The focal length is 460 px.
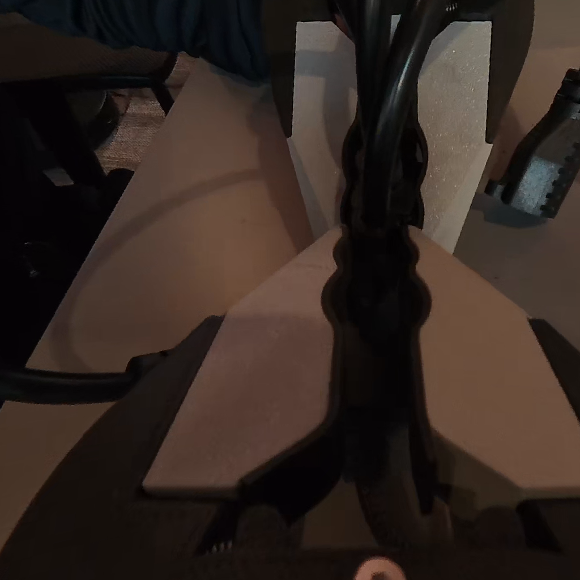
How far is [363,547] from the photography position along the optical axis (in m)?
0.16

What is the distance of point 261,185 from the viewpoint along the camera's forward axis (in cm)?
25.5

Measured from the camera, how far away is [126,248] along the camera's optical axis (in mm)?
254

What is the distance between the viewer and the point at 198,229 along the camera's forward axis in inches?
9.84

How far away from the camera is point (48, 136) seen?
57.1 centimetres

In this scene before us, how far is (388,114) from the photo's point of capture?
4.19 inches

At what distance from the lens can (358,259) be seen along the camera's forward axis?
0.14 metres

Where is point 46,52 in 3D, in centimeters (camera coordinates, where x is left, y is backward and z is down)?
(21.9, -47.9, -22.8)

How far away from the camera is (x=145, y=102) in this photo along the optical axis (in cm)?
159.5

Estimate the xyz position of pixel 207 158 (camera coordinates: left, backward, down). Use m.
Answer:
(0.042, -0.275, -0.077)

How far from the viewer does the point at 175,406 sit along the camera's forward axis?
8.2 centimetres

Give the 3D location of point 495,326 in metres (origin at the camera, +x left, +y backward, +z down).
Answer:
(-0.043, -0.087, 0.007)
